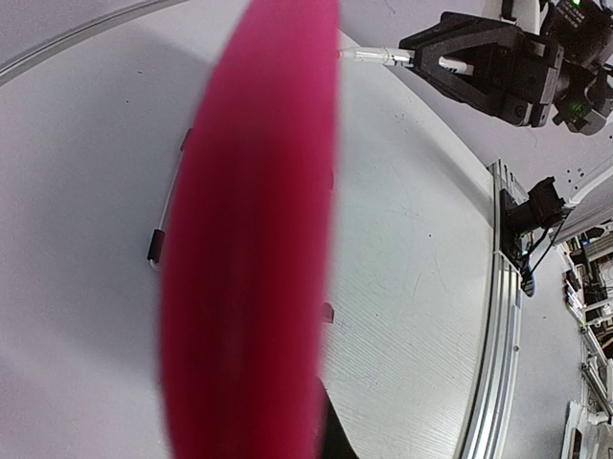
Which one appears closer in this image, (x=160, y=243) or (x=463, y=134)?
(x=160, y=243)

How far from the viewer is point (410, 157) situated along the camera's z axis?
52.8 cm

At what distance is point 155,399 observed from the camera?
0.693 ft

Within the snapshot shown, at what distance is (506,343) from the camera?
434 millimetres

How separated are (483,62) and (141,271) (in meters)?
0.305

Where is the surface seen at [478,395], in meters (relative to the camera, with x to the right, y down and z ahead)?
(0.252, 0.241, 0.365)

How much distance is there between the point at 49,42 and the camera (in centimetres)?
28.9

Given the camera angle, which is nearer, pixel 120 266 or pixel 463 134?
pixel 120 266

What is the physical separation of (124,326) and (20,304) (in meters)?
0.092

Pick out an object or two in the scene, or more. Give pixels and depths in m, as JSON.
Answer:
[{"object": "marker", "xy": [372, 57], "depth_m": 0.157}, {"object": "whiteboard", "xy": [156, 246], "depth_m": 0.262}]

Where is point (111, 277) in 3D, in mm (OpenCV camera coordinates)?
(-153, 44, 235)

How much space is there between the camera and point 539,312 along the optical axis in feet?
1.826

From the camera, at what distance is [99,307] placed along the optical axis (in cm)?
22.0

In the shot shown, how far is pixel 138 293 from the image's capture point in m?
0.241

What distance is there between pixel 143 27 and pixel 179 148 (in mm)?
232

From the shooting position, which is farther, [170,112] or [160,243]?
[170,112]

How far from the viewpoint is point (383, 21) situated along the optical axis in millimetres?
608

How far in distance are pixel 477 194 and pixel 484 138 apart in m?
0.181
